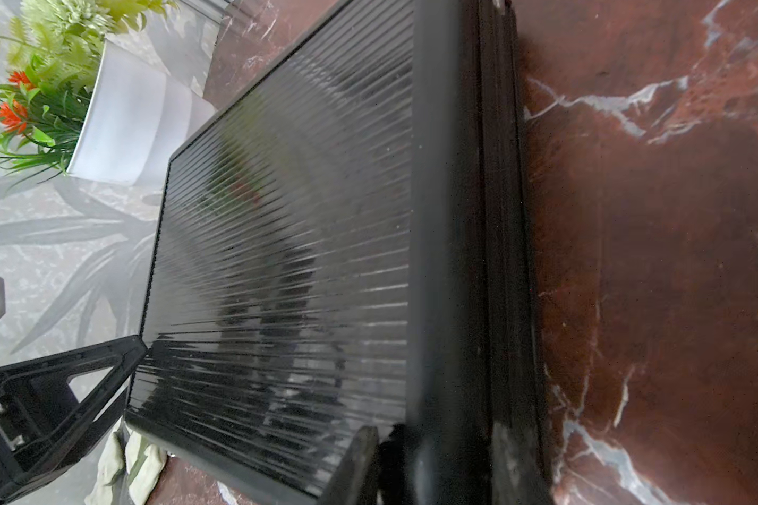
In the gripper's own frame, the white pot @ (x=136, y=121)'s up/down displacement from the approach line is 3.1 centimeters up.
